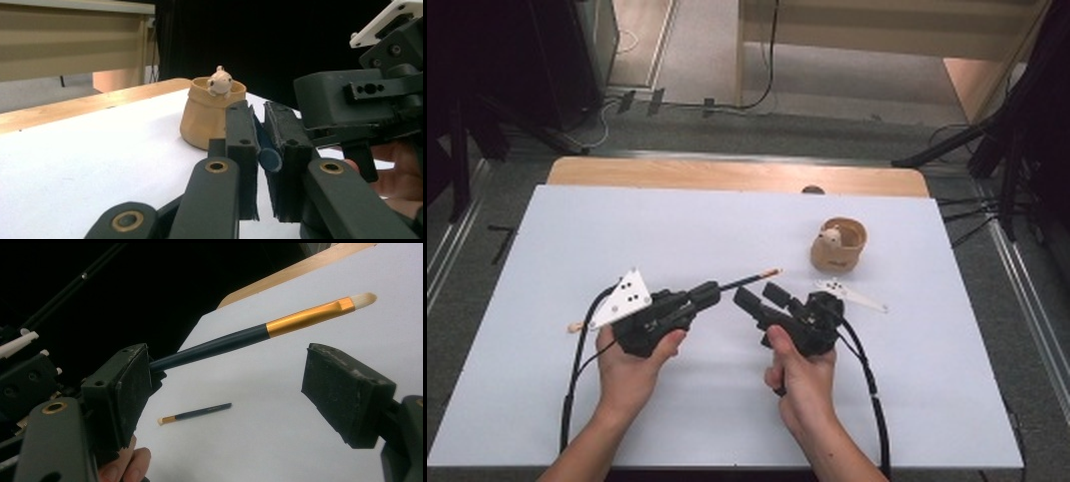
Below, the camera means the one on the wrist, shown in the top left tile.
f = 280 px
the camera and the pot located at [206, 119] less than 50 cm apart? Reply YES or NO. YES
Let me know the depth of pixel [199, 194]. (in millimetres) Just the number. 65
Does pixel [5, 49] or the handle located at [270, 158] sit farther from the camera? pixel [5, 49]
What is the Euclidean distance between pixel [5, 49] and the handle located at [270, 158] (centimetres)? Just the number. 158.3
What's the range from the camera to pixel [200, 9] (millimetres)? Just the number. 1306
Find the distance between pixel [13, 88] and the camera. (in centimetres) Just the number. 213.3
